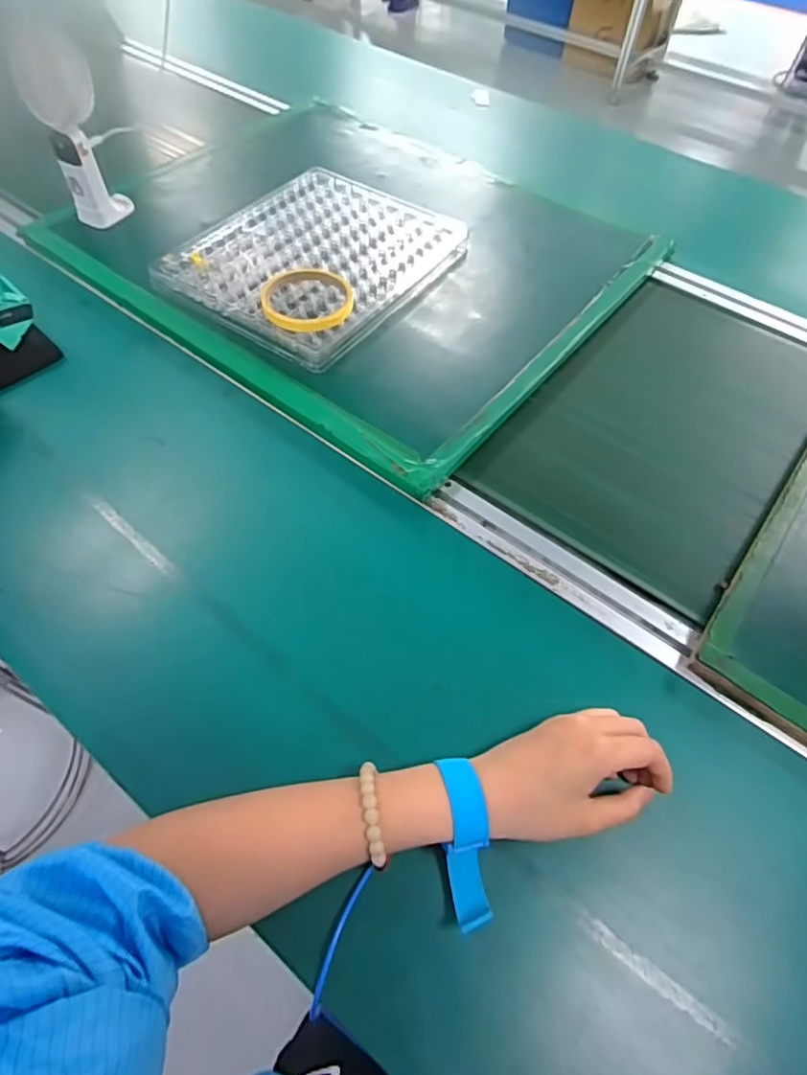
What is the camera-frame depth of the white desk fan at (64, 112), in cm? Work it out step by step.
Edge pixels: (29, 14), (127, 219)
Real size across the view ≈ 24.8 cm
Size in the image = √((127 - 29)² + (219 - 14)²) = 227 px
Focal length ≈ 580 px
Distance from the camera = focal length × real size / size in the image = 580 × 24.8 / 227 = 63.4 cm
